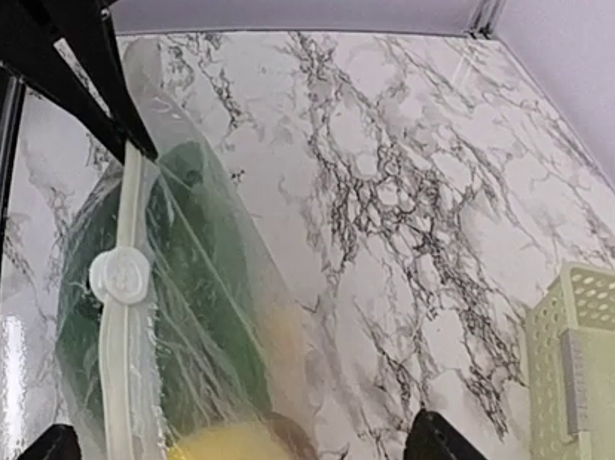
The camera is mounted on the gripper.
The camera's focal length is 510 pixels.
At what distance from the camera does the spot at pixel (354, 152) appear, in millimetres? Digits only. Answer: 535
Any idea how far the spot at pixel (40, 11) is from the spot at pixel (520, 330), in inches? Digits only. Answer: 17.7
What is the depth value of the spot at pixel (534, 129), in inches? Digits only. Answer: 25.0
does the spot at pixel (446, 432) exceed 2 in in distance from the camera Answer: yes
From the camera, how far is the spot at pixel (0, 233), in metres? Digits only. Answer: 0.391
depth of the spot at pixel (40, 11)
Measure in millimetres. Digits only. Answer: 154
